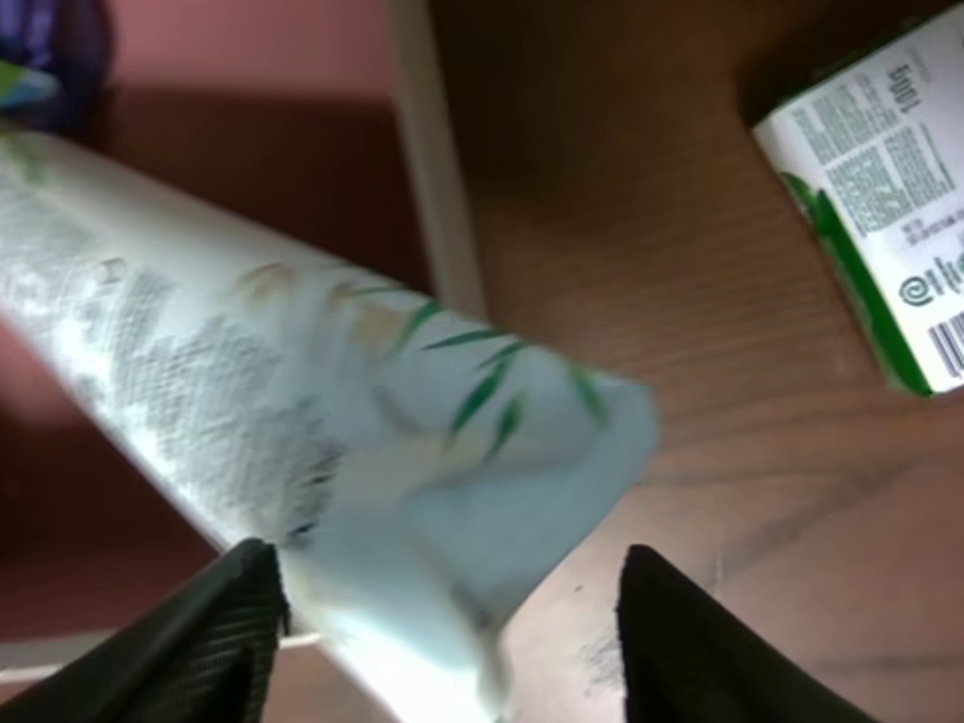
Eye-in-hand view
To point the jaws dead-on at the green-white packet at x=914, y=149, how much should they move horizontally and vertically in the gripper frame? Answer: Shift 11.7 cm right and 5.2 cm up.
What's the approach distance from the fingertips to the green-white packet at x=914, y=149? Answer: 9.6 cm ahead.
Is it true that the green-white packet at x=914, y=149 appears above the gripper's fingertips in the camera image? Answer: Yes.
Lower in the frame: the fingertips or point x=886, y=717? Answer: Point x=886, y=717 is lower in the frame.
